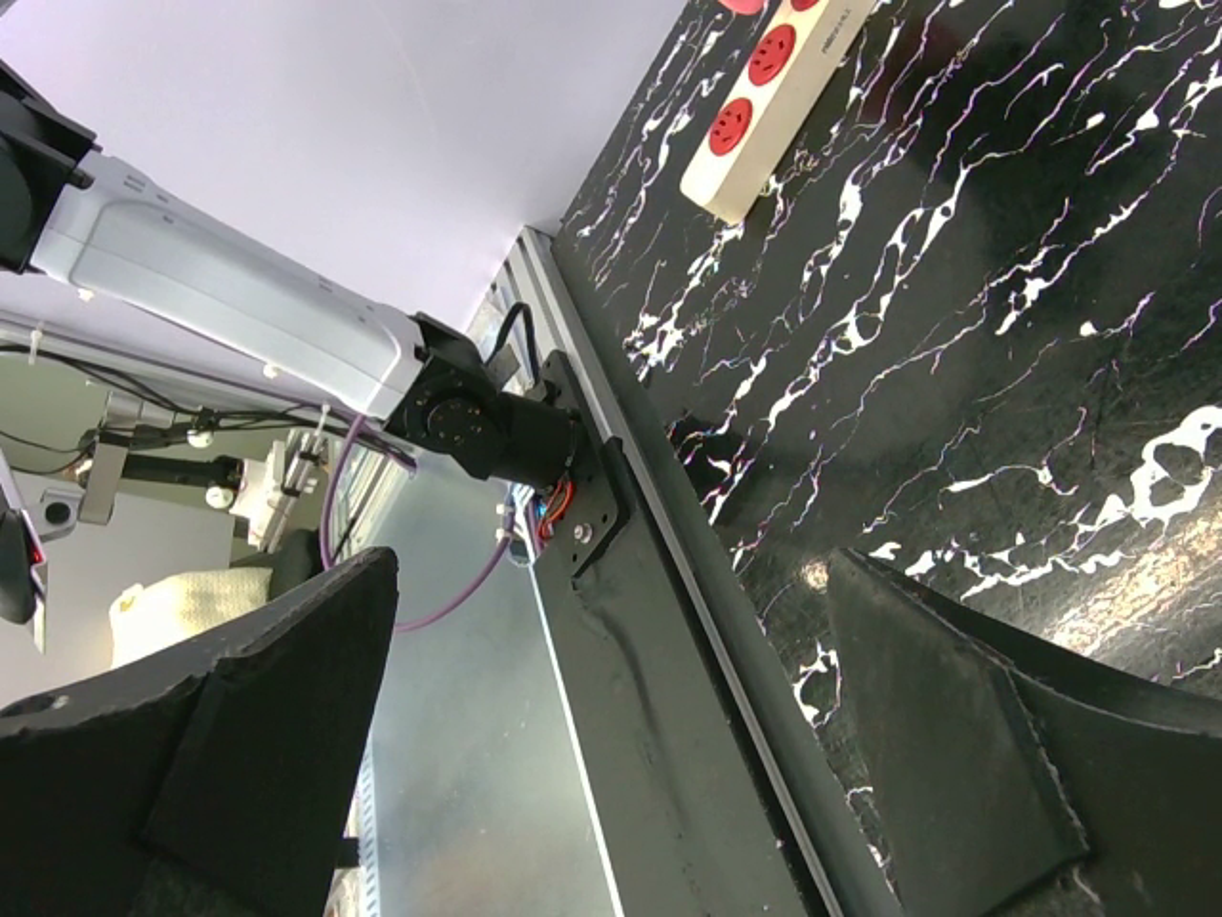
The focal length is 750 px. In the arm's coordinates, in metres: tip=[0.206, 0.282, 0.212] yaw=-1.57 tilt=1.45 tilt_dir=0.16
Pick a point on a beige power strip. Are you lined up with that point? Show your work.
Beige power strip: pixel (799, 52)
Where the gripper would land, going straight down: (1074, 686)
Offset right in the picture ≈ -0.030 m
Offset up in the picture ≈ 0.355 m
Picture right, in the arm's axes = (cos(yaw), sin(yaw)) = (cos(-1.57), sin(-1.57)) = (0.001, -1.000)
Picture up, in the arm's axes = (-sin(yaw), cos(yaw)) = (1.000, 0.001)
Move = offset right × picture right + offset up × picture up = -0.030 × (0.001, -1.000) + 0.355 × (1.000, 0.001) = (0.355, 0.030) m
Goal = tip + move = (0.206, 0.282) + (0.355, 0.030) = (0.561, 0.312) m
Length of the move = √(0.355² + 0.030²) = 0.356 m
Lined up (within 0.02 m)? 0.356 ≥ 0.02, so no
